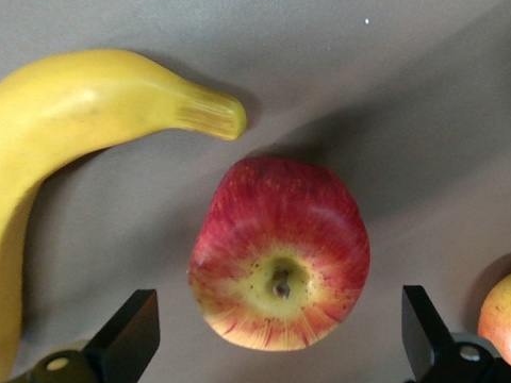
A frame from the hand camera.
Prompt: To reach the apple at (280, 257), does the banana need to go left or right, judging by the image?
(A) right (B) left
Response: A

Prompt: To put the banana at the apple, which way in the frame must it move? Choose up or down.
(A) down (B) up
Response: A

